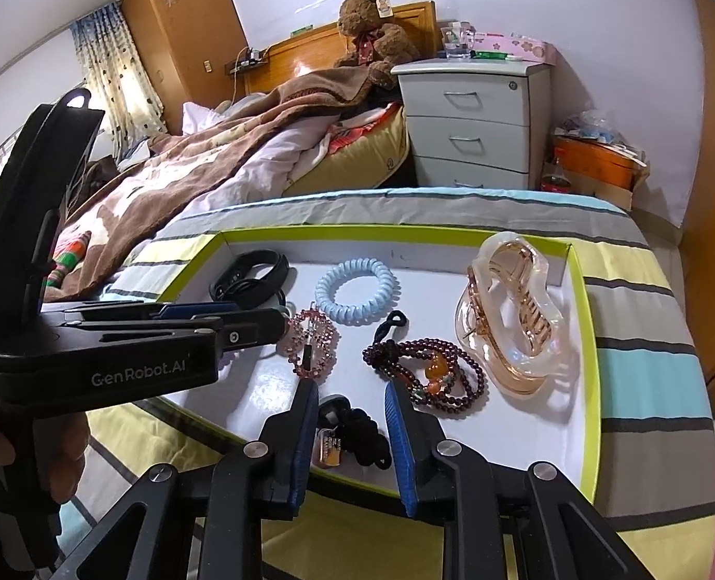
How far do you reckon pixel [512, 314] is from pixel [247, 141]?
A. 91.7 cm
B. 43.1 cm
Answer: A
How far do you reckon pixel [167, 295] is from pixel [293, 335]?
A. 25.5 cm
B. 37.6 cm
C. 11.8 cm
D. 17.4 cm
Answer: C
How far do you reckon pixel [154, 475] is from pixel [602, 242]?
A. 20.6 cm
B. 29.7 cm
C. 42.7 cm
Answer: B
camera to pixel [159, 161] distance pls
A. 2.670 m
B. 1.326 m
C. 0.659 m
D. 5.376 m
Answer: B
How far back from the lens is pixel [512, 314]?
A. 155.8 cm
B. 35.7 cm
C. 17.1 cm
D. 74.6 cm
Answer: C
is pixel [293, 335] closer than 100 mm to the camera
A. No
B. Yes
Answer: A
